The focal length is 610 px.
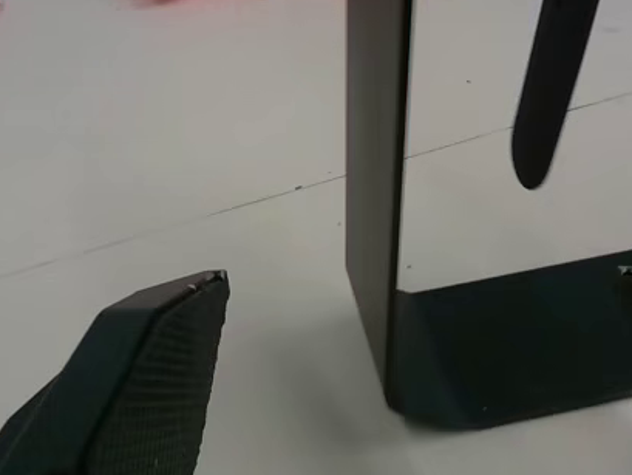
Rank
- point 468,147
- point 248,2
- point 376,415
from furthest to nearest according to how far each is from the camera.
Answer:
point 248,2, point 468,147, point 376,415

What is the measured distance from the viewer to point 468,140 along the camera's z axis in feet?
0.910

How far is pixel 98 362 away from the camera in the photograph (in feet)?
0.227

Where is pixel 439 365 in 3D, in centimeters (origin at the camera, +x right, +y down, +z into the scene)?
(3.6, 3.7, 17.4)

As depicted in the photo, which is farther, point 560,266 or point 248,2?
point 248,2

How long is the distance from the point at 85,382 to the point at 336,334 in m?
0.126

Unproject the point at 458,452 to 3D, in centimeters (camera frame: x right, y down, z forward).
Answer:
(3.7, 5.5, 15.4)

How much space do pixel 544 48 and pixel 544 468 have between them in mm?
101

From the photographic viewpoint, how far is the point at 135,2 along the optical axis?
0.478 metres

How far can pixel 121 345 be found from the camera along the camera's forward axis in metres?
0.071

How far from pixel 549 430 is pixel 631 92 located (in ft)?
0.721

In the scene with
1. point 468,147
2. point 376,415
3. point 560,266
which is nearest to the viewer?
point 376,415

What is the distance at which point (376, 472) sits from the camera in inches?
5.99

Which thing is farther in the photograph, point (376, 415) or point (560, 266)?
point (560, 266)

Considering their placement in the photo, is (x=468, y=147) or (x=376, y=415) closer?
(x=376, y=415)

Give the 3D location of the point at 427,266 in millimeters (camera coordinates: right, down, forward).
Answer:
(40, 10, 213)

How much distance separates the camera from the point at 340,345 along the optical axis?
0.605 feet

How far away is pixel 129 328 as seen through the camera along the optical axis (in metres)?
0.074

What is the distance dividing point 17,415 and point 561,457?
0.130 meters

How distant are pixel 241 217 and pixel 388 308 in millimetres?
124

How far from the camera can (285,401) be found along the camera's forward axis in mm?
171

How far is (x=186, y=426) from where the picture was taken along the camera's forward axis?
8.5 centimetres

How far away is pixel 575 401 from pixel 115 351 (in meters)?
0.134
